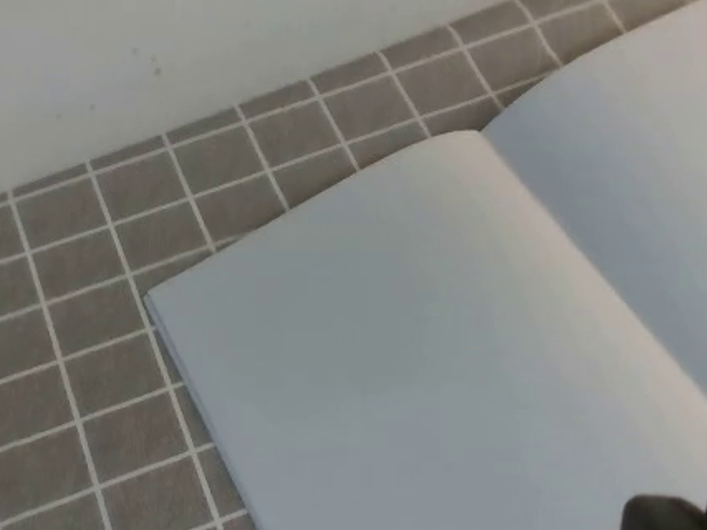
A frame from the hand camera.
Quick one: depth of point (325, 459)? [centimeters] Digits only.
47.8
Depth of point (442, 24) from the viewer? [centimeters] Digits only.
66.8
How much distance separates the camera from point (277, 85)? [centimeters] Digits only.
63.8
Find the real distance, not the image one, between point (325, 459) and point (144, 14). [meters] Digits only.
0.258
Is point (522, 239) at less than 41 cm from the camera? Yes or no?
no
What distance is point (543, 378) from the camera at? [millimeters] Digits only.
486
